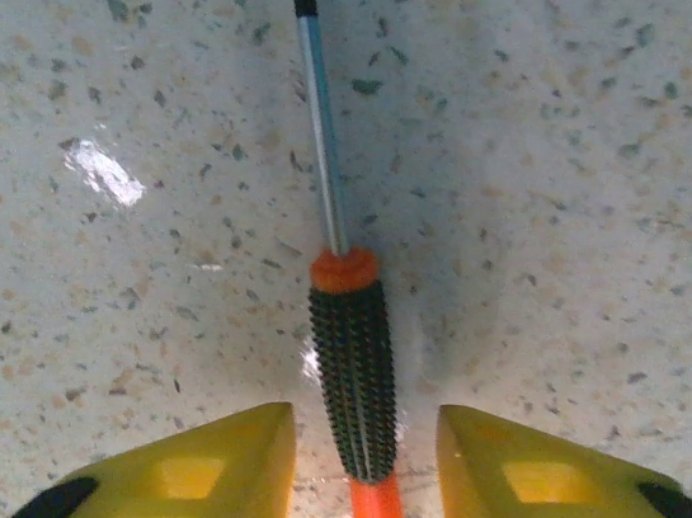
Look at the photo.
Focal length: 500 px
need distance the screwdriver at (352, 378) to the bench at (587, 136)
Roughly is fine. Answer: Around 6 centimeters.
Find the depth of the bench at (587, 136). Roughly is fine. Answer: The camera is 8 centimeters from the bench at (587, 136).
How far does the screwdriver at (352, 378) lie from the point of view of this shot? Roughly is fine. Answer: Approximately 8 centimeters.
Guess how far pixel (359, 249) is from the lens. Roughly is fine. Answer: Pixel (359, 249) sits about 8 centimeters away.
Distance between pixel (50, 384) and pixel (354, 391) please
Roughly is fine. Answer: It comes to 6 centimeters.
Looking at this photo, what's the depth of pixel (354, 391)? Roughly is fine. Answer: 9 centimeters, roughly.
